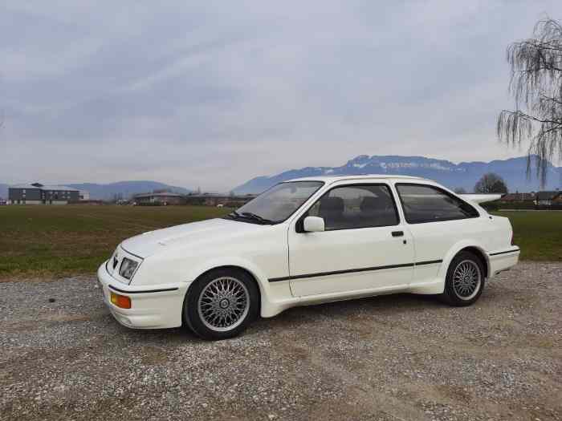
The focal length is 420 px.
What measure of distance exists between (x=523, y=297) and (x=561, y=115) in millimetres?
12759

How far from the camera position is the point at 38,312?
4.91m

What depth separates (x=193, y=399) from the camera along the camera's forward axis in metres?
2.83

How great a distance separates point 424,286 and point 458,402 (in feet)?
7.02

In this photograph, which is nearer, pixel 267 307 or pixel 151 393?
pixel 151 393

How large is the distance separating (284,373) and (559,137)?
642 inches

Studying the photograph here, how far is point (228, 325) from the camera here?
3959 mm

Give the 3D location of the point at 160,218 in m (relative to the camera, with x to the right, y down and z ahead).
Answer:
(-9.71, 0.65, 33.41)

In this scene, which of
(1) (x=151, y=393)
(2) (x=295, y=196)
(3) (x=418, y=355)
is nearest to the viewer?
(1) (x=151, y=393)

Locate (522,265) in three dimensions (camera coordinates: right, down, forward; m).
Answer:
(4.93, 1.12, 8.50)

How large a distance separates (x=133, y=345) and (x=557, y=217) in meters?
41.8

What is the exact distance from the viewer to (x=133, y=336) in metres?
4.04

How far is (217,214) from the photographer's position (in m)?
40.2

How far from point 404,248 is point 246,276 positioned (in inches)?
73.9

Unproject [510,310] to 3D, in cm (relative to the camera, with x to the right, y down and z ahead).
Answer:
(272, 119, 494)

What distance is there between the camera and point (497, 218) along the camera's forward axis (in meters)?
5.56

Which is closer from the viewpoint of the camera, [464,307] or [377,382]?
[377,382]

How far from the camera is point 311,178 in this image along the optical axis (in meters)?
5.00

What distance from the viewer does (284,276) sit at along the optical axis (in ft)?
13.4

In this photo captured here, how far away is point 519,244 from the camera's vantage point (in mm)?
12805

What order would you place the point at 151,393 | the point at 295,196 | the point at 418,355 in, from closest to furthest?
the point at 151,393, the point at 418,355, the point at 295,196

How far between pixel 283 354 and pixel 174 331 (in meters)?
1.23

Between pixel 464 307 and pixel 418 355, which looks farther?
pixel 464 307
